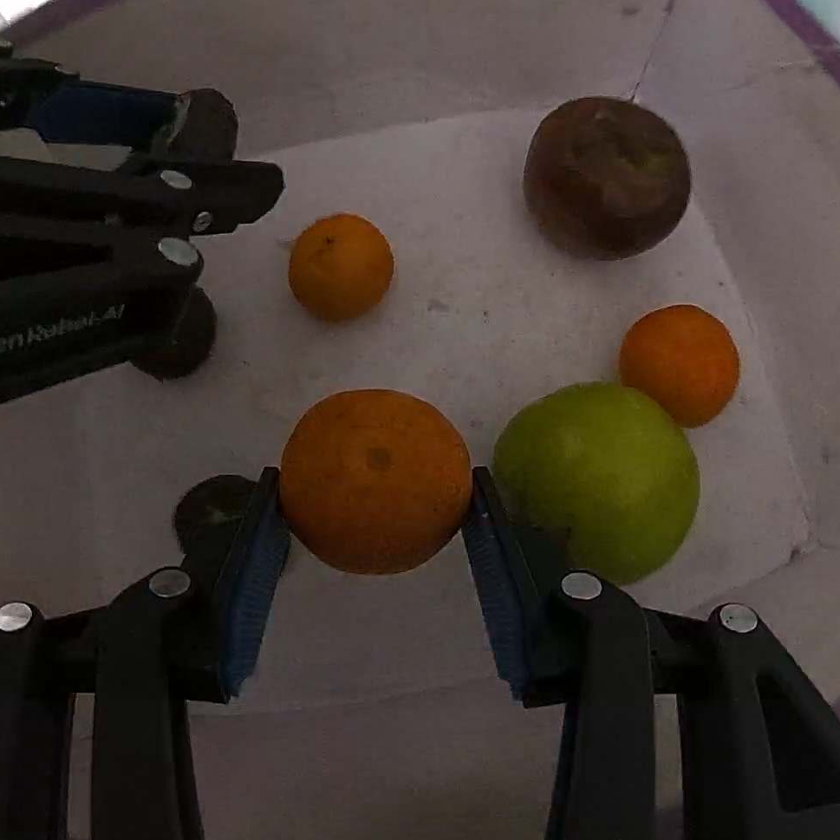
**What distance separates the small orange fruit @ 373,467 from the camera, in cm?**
Roughly 10.1 cm.

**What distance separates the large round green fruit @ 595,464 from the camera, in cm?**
Roughly 13.0 cm.

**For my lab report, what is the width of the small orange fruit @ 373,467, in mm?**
About 39 mm, judging by the image.

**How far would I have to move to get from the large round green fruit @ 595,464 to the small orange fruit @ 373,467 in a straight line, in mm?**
roughly 65 mm

